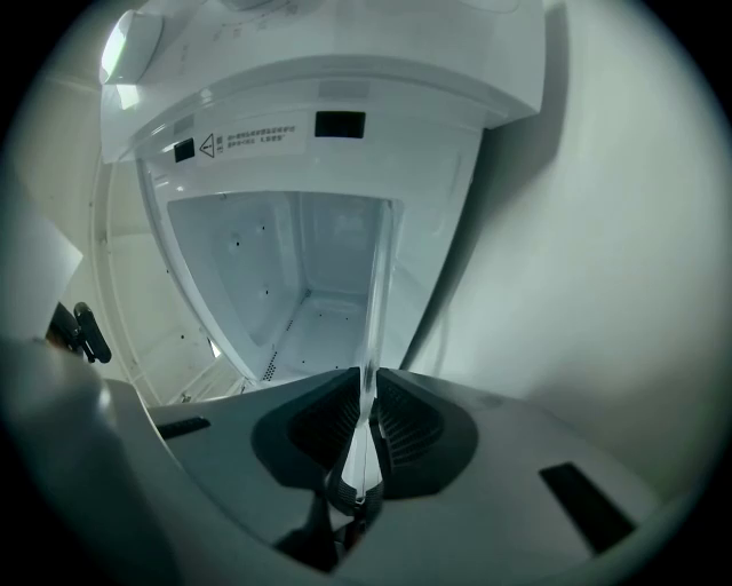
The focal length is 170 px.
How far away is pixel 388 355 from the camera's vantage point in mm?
153

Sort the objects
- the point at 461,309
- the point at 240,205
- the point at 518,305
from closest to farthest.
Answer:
the point at 518,305 < the point at 461,309 < the point at 240,205

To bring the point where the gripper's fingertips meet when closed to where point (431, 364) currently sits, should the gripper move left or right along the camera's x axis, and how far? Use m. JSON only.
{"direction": "right", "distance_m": 0.062}

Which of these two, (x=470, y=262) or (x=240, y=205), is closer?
(x=470, y=262)

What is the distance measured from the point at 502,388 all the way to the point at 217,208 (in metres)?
0.278

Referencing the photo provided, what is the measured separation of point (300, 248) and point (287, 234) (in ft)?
0.165

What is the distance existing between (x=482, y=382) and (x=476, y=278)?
6.9 centimetres

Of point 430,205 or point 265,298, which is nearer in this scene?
point 430,205

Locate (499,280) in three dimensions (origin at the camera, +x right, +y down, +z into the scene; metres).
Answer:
(0.064, -0.004, 0.072)

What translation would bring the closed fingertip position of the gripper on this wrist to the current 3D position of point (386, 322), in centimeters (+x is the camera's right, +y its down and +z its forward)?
(2.0, -2.9, 1.8)

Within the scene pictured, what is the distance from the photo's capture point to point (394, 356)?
15.4cm

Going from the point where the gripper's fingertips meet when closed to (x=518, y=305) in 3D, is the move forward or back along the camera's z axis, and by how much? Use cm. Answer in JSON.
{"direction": "back", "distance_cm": 4.8}

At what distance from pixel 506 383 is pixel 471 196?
114mm

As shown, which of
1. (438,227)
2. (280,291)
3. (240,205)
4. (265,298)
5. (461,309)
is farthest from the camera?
(280,291)

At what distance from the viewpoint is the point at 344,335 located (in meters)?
0.339

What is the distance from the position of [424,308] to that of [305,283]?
1.131 ft

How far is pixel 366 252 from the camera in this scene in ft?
1.177

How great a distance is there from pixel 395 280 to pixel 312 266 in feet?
1.038

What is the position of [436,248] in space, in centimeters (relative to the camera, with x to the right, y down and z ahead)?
(3.7, -2.2, 9.0)

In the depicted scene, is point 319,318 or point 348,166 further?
point 319,318

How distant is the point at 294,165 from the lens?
0.066 metres

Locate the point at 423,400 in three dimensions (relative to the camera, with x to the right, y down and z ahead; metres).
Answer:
(0.025, 0.050, 0.068)

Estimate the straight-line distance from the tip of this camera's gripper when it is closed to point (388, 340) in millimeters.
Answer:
42

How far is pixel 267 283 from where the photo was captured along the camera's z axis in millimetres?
274

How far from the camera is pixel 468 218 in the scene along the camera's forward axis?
9.8 cm

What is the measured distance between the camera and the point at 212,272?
13.5cm

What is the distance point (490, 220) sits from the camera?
0.079 m
